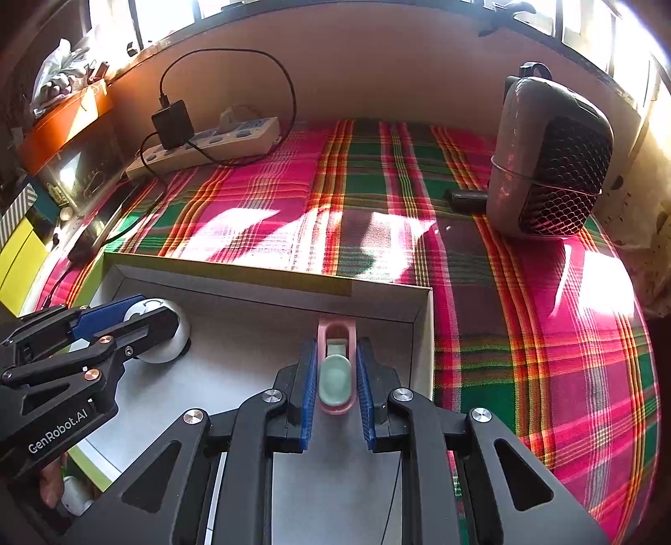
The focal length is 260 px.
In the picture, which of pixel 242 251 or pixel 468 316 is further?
pixel 242 251

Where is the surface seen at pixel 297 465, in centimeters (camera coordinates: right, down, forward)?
(-1.7, 8.8, 10.0)

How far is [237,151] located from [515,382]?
34.3 cm

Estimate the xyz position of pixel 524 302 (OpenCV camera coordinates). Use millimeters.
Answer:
(130, 15, 141)

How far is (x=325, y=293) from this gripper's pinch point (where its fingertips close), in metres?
0.03

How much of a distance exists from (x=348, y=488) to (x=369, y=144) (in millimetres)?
320

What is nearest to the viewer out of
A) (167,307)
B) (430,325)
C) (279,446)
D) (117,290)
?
(279,446)

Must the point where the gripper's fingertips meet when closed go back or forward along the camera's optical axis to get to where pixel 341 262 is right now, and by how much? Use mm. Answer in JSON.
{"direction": "forward", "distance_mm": 41}

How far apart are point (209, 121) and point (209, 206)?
0.26 metres

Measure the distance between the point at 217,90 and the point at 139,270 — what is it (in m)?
0.34

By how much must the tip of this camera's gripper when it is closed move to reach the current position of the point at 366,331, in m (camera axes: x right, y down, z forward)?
(0.017, -0.009, 0.008)

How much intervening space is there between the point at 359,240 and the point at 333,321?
7.7 cm

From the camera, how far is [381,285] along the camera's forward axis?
0.12m

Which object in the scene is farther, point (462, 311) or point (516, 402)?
point (462, 311)

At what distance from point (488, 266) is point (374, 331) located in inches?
3.91

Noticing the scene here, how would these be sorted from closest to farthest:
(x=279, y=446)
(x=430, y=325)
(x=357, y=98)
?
(x=279, y=446) < (x=430, y=325) < (x=357, y=98)

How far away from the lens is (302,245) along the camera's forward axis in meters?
0.18

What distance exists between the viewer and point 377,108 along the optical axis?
31.5cm

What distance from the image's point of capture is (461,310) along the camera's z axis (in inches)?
5.63

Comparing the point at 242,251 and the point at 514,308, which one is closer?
the point at 514,308

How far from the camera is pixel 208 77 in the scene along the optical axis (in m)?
0.28

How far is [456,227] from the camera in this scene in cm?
18.5

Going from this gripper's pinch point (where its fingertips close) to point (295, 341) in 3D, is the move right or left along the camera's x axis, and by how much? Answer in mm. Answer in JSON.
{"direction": "left", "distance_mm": 22}

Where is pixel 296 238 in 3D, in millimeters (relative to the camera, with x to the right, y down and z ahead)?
(-27, -31, 184)

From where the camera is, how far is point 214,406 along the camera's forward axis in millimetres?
117

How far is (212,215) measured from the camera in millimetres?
209

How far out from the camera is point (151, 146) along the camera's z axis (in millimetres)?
378
